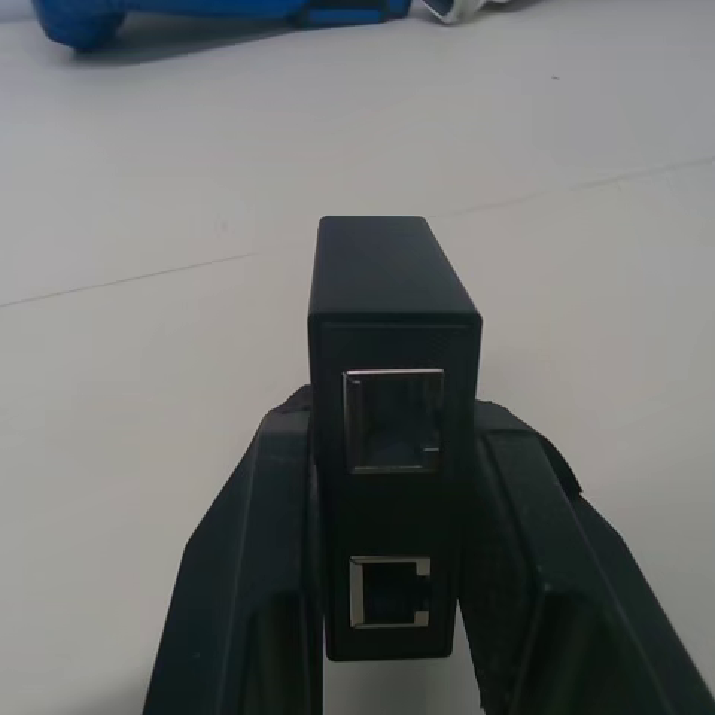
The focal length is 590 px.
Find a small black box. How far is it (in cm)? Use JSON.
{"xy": [395, 323], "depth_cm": 6.7}
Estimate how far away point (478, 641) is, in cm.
7.3
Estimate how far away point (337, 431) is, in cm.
7.1
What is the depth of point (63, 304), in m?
0.20
